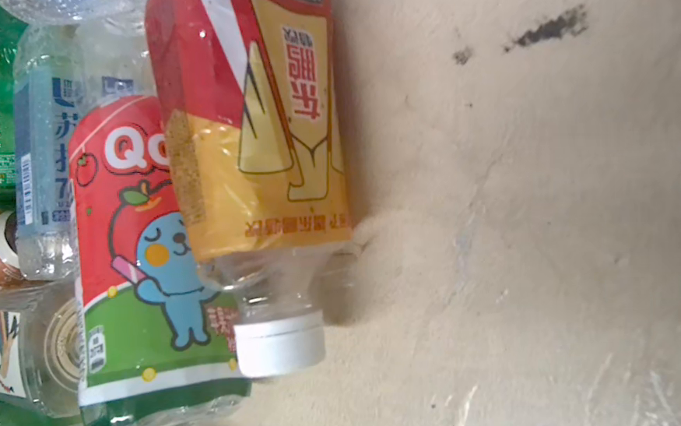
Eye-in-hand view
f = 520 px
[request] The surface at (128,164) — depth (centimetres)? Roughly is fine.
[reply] Depth: 21 cm.
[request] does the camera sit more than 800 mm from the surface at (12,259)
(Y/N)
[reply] N
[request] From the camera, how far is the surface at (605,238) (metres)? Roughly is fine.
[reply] About 0.14 m from the camera.
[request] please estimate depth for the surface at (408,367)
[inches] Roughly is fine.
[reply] The camera is 7 in from the surface at (408,367).
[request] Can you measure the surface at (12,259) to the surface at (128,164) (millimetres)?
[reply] That's roughly 190 mm.
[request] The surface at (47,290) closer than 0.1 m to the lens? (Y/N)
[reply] N
